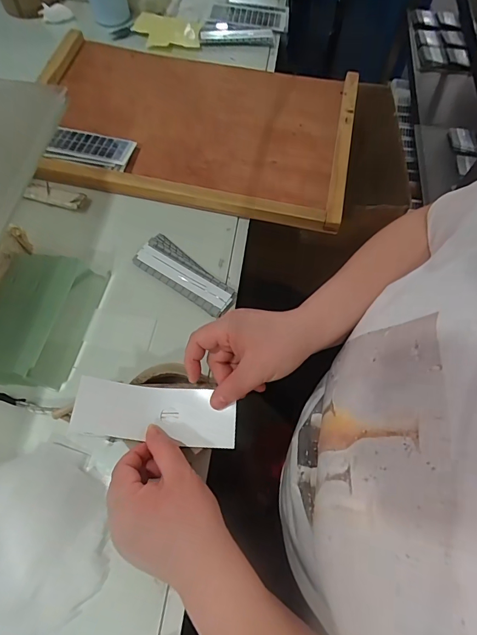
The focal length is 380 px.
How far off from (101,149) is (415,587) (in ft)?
1.885

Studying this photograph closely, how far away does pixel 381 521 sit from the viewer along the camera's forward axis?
23.8 cm

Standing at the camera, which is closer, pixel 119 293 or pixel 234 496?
pixel 119 293

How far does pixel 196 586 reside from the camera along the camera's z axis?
0.857 feet

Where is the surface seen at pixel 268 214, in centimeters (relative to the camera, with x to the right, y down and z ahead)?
(3.9, -13.4, 49.4)

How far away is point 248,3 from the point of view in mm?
709

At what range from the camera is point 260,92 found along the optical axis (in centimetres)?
59.9

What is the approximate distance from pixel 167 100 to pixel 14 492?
0.564 meters

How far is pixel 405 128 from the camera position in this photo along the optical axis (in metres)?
1.375

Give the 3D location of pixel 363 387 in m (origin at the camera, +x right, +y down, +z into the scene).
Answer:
(0.097, 0.054, 0.295)

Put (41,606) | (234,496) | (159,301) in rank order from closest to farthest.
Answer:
(41,606)
(159,301)
(234,496)

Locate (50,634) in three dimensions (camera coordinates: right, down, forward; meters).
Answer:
(-0.156, 0.264, 0.316)

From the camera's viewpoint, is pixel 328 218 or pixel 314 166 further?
pixel 314 166

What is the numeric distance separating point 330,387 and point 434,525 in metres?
0.134

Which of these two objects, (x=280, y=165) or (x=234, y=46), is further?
(x=234, y=46)

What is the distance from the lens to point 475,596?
18.4 centimetres

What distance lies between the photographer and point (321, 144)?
56.0 cm

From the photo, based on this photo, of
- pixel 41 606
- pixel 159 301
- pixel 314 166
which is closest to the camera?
pixel 41 606

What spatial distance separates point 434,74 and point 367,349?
1.317 metres

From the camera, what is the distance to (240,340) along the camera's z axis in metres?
0.330

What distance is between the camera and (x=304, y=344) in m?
0.333

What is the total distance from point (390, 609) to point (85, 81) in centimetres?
73.9

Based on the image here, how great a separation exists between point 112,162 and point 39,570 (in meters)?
0.465
